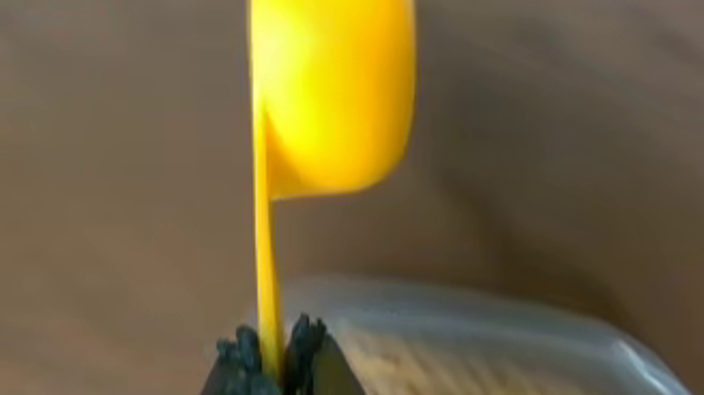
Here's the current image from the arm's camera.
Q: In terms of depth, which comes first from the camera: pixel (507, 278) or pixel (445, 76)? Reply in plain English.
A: Comparing pixel (507, 278) with pixel (445, 76), the nearer to the camera is pixel (507, 278).
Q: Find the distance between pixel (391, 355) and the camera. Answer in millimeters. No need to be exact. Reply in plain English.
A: The distance between the lens and pixel (391, 355) is 269 mm.
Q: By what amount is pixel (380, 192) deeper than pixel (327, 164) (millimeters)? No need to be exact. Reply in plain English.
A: Relative to the camera, pixel (380, 192) is deeper than pixel (327, 164) by 241 mm.
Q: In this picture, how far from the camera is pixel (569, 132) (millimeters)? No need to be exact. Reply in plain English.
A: From the lens, pixel (569, 132) is about 388 mm away.
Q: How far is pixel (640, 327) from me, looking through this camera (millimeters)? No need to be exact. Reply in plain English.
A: The camera sees pixel (640, 327) at a depth of 339 mm.
